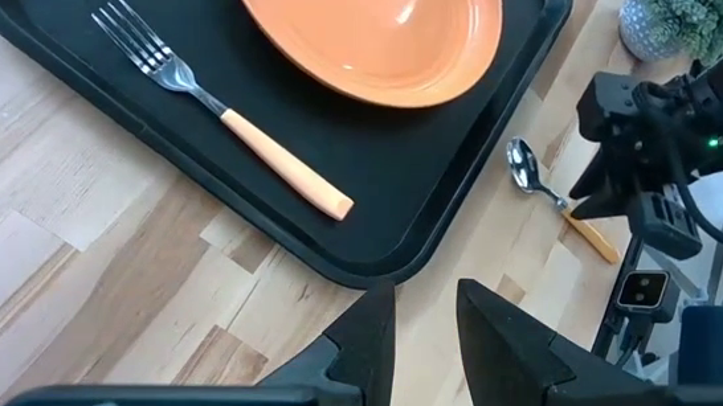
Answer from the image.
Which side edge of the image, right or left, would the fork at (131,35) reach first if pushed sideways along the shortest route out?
left
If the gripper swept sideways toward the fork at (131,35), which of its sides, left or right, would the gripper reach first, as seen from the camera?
right
